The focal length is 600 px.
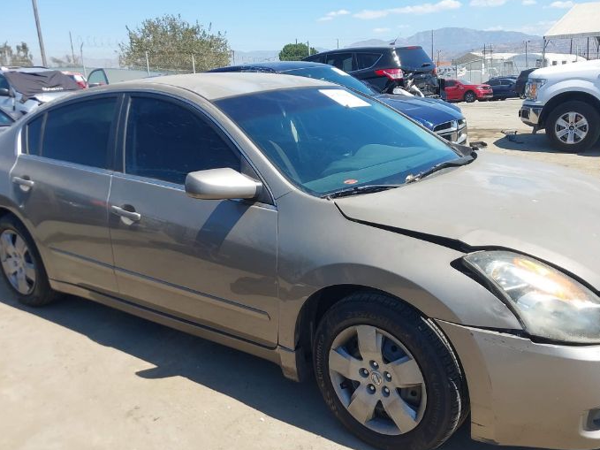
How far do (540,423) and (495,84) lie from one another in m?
31.1

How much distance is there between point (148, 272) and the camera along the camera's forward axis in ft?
11.3

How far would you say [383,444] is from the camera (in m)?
2.63

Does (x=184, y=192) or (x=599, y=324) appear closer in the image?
(x=599, y=324)

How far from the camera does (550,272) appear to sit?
7.35ft

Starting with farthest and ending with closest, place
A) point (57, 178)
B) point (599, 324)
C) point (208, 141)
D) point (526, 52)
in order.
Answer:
point (526, 52)
point (57, 178)
point (208, 141)
point (599, 324)

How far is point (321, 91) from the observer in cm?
381

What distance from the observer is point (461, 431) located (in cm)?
280

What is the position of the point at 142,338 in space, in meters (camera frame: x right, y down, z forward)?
(-1.05, 0.76, 4.04)

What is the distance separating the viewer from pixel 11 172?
4.35 meters

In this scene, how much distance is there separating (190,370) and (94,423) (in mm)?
634

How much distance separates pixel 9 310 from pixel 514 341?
3856 millimetres

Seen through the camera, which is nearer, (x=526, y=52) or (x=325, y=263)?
(x=325, y=263)

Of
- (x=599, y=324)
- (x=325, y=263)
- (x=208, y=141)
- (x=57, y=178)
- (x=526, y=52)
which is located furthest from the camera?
(x=526, y=52)

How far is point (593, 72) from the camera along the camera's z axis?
917 centimetres

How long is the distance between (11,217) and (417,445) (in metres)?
3.41

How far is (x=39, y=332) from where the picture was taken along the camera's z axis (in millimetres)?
4188

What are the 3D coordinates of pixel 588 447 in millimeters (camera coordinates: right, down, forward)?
(1123, 866, 2248)

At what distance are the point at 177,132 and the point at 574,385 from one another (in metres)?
2.40

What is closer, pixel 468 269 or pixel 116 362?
pixel 468 269

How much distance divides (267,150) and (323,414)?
1.37 m

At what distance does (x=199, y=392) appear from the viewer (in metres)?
3.30

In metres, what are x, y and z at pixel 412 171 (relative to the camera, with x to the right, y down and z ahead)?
(0.61, -0.29, 3.20)
